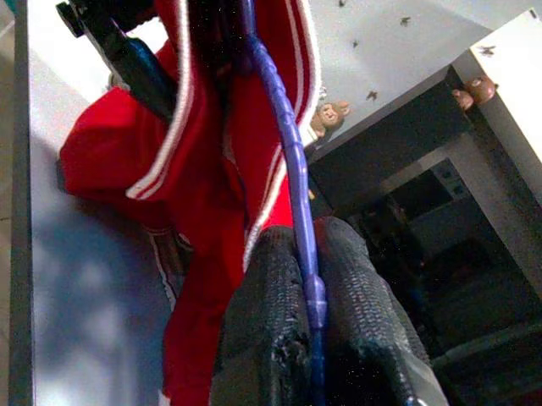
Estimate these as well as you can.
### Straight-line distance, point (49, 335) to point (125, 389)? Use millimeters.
50 millimetres

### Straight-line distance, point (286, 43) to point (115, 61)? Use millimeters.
95 millimetres

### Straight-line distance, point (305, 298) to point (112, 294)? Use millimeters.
180 millimetres

